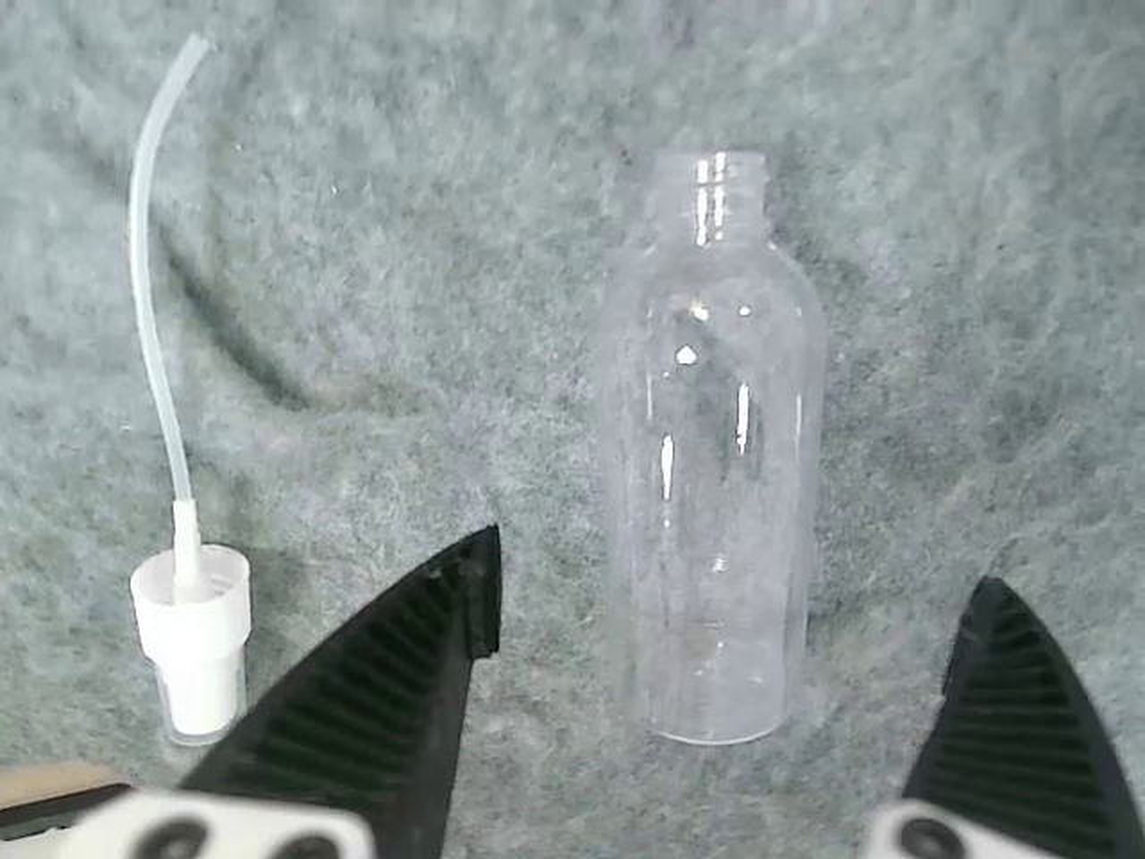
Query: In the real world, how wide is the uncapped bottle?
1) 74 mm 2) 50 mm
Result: 2
